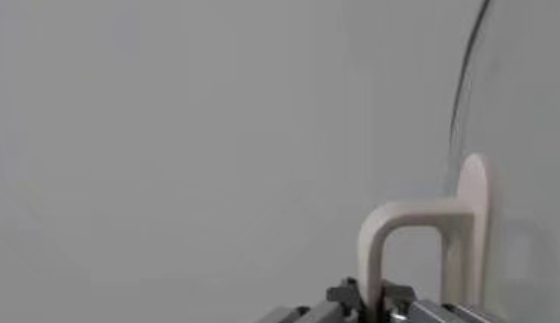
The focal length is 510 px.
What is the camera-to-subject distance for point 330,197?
2.096 feet

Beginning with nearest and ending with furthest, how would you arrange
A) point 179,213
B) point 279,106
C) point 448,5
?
point 448,5 → point 279,106 → point 179,213

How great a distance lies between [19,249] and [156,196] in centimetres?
24.0

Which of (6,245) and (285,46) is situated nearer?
(285,46)

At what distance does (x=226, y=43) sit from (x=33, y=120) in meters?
0.293

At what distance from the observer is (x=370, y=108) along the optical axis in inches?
23.37

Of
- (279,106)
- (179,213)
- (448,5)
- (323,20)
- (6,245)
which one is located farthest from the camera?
(6,245)

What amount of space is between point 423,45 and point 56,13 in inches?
17.80

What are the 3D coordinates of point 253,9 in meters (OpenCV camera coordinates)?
(-0.029, -0.175, 0.598)

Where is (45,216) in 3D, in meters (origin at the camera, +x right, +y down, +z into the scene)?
(-0.327, 0.077, 0.752)

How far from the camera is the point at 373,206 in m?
0.627

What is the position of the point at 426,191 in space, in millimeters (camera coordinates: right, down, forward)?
(181, 37, 604)

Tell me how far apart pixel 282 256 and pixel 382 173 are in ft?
0.590

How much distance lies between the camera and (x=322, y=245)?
66.1 cm

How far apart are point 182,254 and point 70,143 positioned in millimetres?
209

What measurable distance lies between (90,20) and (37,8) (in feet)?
0.229

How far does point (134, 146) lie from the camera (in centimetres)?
68.9

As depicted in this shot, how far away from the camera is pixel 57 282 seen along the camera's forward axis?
30.68 inches

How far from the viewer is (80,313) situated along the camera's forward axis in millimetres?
785

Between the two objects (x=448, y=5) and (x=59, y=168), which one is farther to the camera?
(x=59, y=168)

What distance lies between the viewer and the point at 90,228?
2.430 feet

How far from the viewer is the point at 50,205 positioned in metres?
0.745
